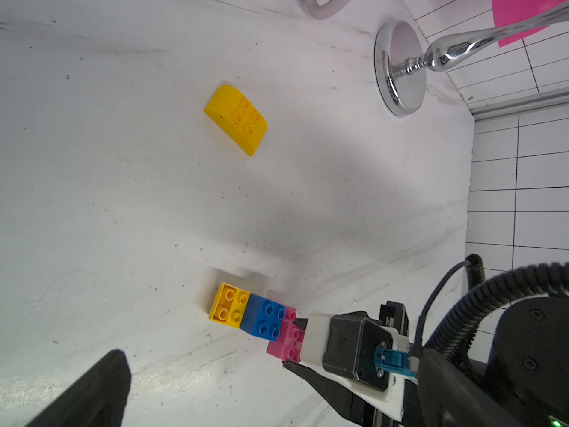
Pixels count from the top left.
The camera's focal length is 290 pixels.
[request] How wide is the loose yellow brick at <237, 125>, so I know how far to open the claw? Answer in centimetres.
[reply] Around 3.7 centimetres across.
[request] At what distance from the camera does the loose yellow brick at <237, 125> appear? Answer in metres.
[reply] Depth: 0.275 metres.
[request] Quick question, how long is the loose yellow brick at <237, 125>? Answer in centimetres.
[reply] Best guess, 6.2 centimetres.
